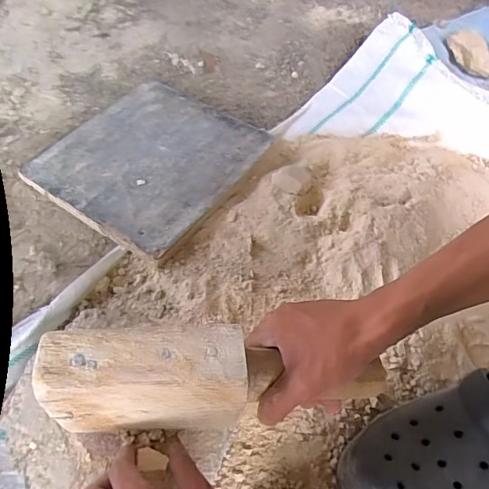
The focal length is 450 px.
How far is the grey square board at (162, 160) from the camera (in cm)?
59.0
